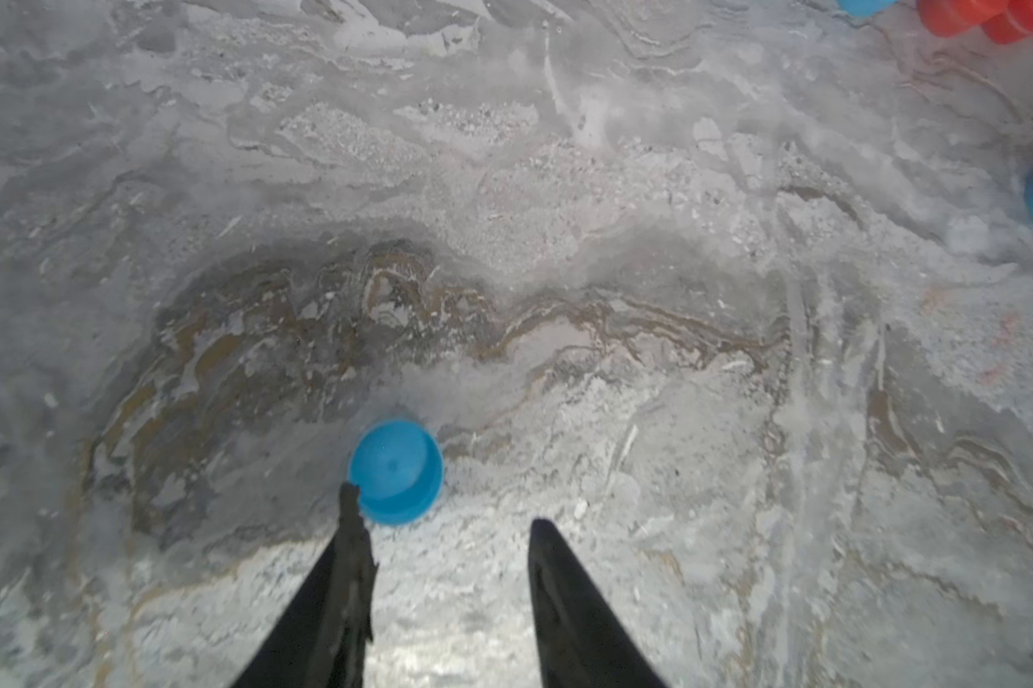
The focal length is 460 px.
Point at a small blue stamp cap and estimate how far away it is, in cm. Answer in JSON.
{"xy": [396, 472], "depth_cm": 12.9}
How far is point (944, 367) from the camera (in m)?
0.177
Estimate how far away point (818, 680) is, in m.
0.154
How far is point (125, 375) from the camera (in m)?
0.122
